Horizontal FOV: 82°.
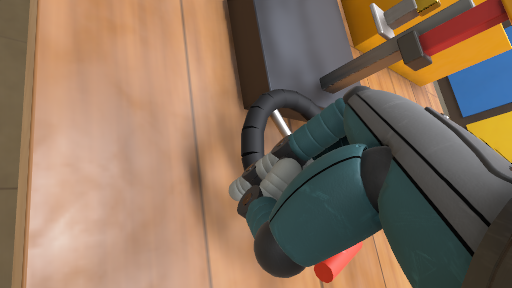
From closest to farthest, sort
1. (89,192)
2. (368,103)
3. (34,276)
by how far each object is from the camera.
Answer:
(368,103) < (34,276) < (89,192)

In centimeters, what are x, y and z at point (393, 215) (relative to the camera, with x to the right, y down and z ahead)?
(3.0, 1.5, 6.4)

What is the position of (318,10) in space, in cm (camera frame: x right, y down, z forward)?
(8.5, -18.1, 40.0)

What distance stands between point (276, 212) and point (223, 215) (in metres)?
0.161

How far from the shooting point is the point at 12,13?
0.894 metres

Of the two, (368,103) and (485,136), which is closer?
(368,103)

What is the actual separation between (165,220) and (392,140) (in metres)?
0.174

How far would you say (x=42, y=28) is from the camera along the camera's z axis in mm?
192

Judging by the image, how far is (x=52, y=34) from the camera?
195mm

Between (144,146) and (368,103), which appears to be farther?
(144,146)

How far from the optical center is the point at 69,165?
17.8 centimetres

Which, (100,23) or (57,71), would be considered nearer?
(57,71)

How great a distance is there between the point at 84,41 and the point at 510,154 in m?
2.535

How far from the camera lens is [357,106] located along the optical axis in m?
0.100

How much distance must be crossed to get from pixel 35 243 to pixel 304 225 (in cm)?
15.4

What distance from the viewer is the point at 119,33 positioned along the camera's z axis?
0.229 m

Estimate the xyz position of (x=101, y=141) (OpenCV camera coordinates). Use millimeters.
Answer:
(-102, -2, 195)

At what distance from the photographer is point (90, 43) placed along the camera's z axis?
0.210 meters

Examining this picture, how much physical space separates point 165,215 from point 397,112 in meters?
0.173

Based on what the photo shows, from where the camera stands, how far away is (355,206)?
0.074 m

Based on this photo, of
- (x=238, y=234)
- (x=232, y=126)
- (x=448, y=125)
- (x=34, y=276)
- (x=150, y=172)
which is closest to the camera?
(x=448, y=125)

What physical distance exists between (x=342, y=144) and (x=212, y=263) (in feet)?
0.475

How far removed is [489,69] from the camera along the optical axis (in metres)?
2.084
